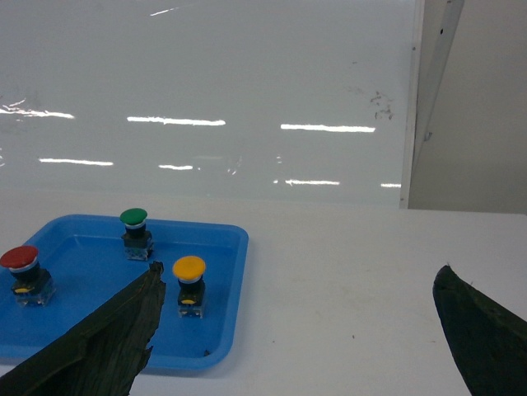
Q: Would the gripper fingertips undershoot the green button at 132,216 given a forward move of 20 cm? True or false?
A: True
Q: Compared with the green button at 132,216, is the red button at 20,256 on the right or the left in the picture?
A: Left
Q: Keeping the yellow button at 189,267 where it is, which way must the red button at 20,256 be moved to reach it, right or left?
A: Right
Q: Does 15 cm of forward motion overshoot the yellow button at 189,267, in terms of where the gripper's fingertips end up? True or false?
A: False
